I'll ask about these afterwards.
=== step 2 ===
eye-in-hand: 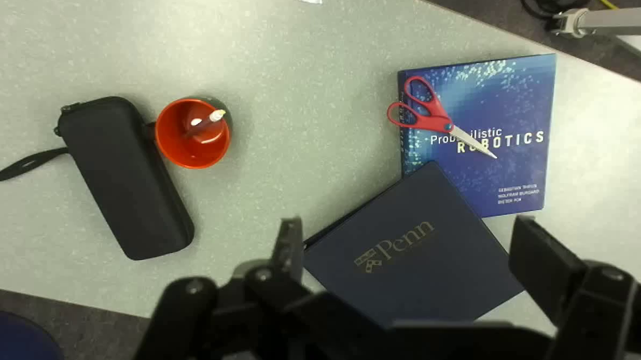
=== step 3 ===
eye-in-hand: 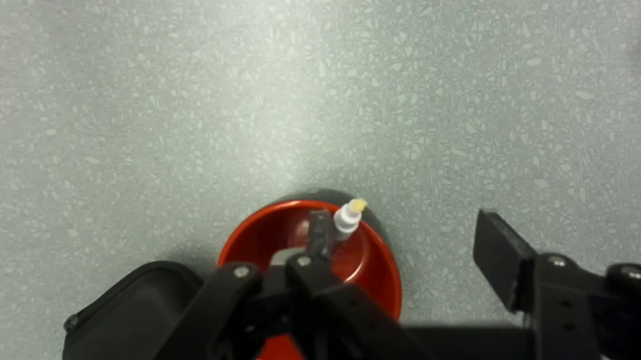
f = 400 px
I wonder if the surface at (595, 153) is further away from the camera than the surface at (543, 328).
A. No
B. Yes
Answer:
B
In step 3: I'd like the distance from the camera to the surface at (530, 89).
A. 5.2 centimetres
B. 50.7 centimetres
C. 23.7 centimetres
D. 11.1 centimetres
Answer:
C
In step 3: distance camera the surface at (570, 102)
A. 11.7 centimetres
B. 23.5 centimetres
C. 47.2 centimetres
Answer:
B
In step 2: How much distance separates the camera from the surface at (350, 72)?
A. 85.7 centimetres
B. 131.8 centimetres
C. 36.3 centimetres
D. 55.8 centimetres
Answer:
D
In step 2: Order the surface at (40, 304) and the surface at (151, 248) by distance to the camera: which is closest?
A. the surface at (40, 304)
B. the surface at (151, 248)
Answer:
B
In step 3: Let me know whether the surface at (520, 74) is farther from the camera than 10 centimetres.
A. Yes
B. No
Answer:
A
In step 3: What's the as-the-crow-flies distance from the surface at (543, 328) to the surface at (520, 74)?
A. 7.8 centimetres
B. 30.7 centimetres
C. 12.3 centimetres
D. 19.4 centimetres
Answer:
D
